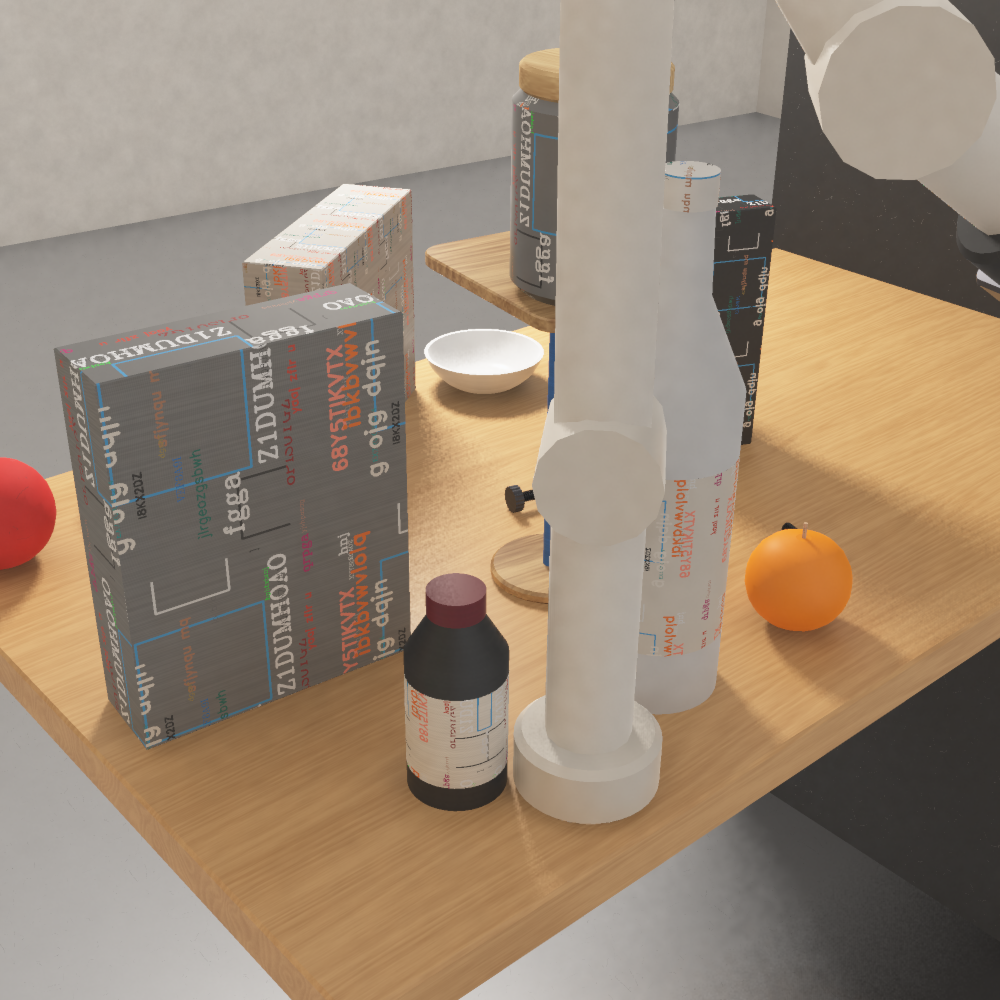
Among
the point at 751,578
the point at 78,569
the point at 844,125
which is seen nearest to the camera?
the point at 844,125

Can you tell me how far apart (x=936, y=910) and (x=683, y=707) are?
39.29 inches

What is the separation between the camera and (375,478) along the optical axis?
768 mm

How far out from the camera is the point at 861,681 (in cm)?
81.3

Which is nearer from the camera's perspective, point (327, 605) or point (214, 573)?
point (214, 573)

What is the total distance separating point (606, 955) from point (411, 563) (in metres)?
0.81

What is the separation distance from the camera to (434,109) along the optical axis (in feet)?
14.21

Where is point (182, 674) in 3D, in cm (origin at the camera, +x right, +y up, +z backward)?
(-17.1, -9.4, -74.4)

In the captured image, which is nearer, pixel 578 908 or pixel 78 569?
pixel 578 908

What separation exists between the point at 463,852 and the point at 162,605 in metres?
0.20

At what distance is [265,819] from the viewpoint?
704mm

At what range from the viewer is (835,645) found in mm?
845

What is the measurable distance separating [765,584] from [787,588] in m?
0.01

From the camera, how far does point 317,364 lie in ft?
2.35

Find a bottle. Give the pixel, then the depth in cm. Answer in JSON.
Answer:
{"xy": [456, 698], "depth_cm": 67.6}

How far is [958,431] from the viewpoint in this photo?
1.11 metres

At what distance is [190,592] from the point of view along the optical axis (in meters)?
0.72

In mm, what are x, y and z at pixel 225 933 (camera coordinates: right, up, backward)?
(-313, -495, -1578)
